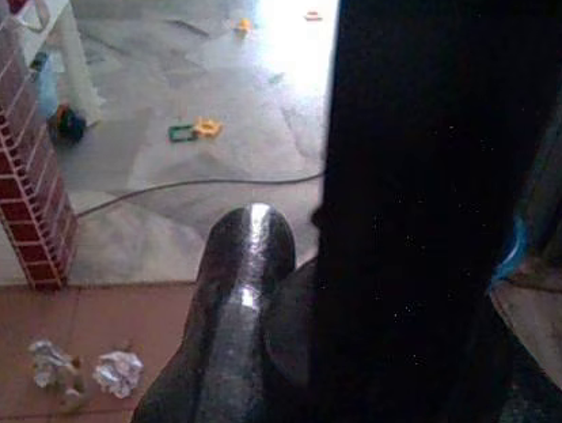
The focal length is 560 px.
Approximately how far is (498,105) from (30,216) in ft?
3.304

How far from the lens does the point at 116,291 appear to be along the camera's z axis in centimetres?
107.3

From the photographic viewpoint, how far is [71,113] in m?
1.445

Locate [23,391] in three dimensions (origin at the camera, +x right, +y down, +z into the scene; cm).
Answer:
(-42.2, 29.5, 90.0)

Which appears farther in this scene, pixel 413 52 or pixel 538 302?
pixel 538 302

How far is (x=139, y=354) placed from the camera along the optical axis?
961 millimetres

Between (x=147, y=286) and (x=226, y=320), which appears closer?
(x=226, y=320)

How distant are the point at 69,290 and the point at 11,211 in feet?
0.665

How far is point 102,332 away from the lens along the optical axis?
996 mm

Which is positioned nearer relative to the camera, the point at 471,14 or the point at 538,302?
the point at 471,14

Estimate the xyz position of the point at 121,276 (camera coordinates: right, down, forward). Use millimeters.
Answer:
(-317, 131, 1109)

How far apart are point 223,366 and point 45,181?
3.382 feet

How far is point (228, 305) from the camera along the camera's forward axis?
0.072 meters

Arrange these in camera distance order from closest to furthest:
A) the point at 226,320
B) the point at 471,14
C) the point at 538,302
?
the point at 471,14 → the point at 226,320 → the point at 538,302

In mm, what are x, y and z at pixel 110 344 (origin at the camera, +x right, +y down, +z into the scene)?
(-301, 236, 975)

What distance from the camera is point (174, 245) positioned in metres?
1.180

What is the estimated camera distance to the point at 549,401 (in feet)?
0.201

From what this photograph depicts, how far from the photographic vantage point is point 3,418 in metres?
0.866

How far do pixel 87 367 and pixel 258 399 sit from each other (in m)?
0.964

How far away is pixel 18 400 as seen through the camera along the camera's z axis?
0.888m

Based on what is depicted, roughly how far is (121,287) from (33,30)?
51.8 centimetres

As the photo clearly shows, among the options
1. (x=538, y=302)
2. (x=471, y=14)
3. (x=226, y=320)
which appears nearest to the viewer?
(x=471, y=14)
